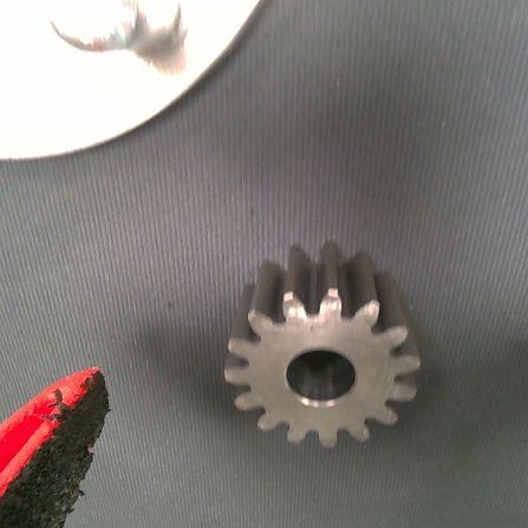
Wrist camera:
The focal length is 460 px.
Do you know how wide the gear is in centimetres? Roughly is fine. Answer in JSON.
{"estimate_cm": 4}
